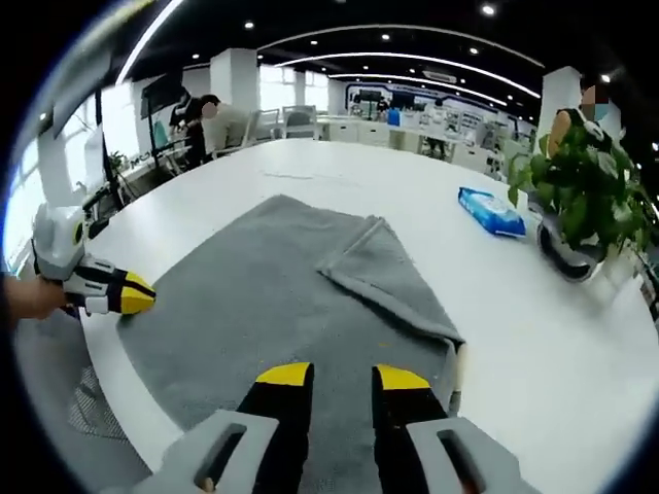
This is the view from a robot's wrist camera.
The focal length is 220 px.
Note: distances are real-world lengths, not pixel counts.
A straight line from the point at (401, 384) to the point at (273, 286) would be 17.2 cm long.
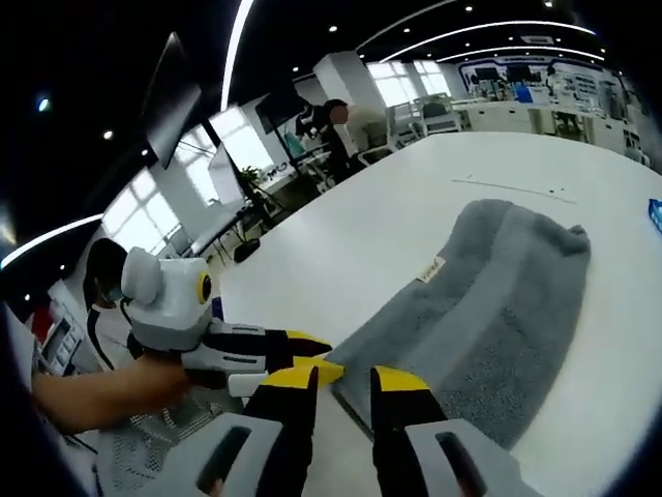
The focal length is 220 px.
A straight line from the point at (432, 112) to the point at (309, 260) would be 252.8 cm long.
